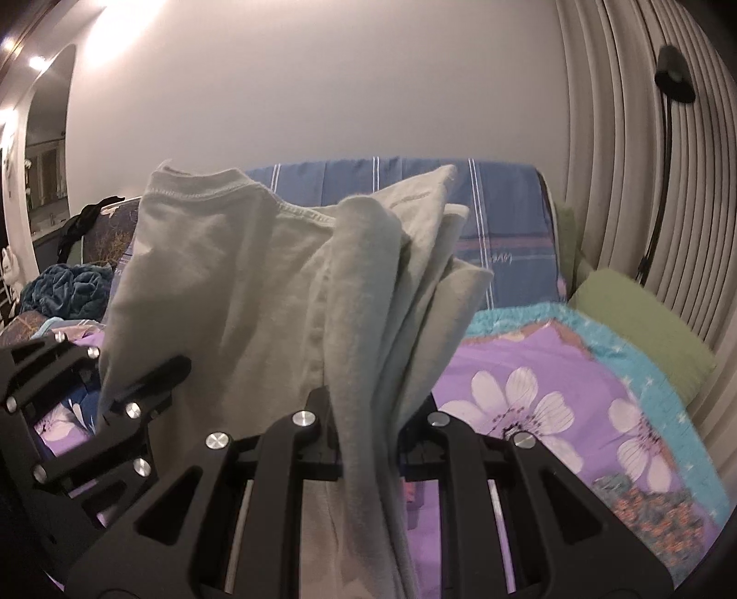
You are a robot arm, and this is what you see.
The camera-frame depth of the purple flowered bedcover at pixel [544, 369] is 423 millimeters.
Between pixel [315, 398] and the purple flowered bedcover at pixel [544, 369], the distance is 482 millimeters.
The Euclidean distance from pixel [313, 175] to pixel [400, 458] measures 827 millimeters.
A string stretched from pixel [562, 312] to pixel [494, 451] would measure 744 millimeters.
